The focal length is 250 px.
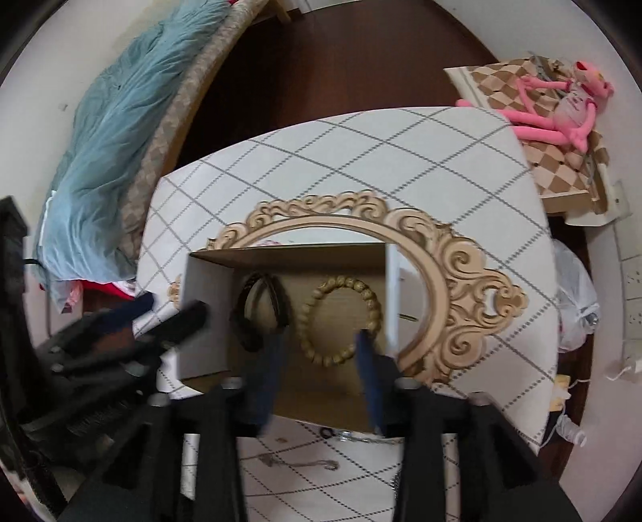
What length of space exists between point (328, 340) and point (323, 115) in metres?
0.917

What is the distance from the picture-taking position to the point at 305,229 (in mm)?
246

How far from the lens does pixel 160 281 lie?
316mm

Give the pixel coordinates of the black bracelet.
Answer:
(261, 315)

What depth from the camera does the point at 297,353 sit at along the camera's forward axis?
8.81 inches

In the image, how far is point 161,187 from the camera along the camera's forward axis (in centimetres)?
36.5

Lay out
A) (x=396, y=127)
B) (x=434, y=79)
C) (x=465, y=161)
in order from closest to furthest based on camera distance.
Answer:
(x=465, y=161) → (x=396, y=127) → (x=434, y=79)

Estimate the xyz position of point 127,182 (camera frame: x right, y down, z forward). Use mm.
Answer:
(-427, -203, 402)

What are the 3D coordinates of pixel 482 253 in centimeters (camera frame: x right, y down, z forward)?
(14.4, -1.7, 18.4)

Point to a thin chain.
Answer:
(301, 463)

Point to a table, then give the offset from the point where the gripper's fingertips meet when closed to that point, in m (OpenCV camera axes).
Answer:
(361,160), offset (0.043, -0.155, 0.110)

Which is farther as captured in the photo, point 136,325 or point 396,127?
point 136,325

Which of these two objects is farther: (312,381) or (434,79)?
(434,79)

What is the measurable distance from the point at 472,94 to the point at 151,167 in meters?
0.816

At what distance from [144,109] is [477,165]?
0.683m

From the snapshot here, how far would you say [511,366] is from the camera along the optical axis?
157 millimetres

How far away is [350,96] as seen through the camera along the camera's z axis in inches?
31.88

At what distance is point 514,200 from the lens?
0.178 m

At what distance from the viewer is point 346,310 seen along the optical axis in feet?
0.704

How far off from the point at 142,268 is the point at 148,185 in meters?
0.251

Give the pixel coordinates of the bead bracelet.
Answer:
(341, 319)

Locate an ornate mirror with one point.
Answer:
[453, 289]
